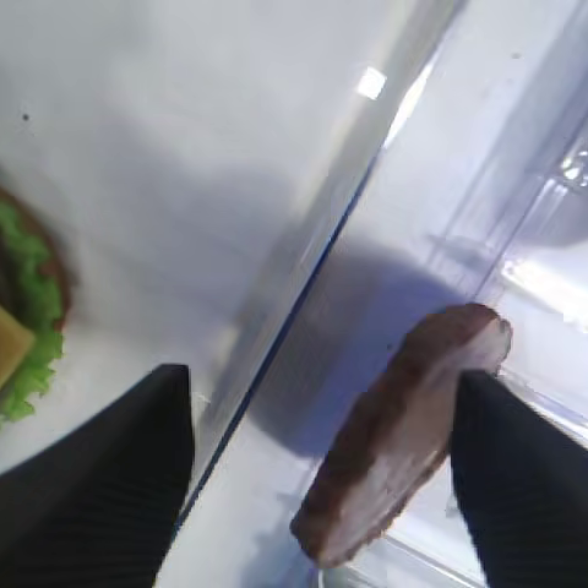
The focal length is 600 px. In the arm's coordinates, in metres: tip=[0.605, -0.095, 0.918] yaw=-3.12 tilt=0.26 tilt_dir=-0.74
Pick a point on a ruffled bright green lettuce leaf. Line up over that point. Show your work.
Ruffled bright green lettuce leaf: at (27, 251)
Spot straight below the gripper: (383, 286)
Offset right in the image ≈ -0.122 m
Offset up in the image ≈ 0.015 m
Image right, in the arm's axes = (cos(yaw), sin(yaw)) = (cos(-3.12), sin(-3.12)) = (-1.000, -0.022)
Image up, in the arm's axes = (-sin(yaw), cos(yaw)) = (0.022, -1.000)
Move = offset right · image right + offset up · image up = -0.122 · (-1.000, -0.022) + 0.015 · (0.022, -1.000) = (0.122, -0.012) m
Goal = tip + move = (0.605, -0.095) + (0.122, -0.012) = (0.727, -0.107) m
Distance to move = √(0.122² + (-0.012)²) = 0.123 m
Lined up before the move (within 0.02 m)? 0.123 ≥ 0.02, so no
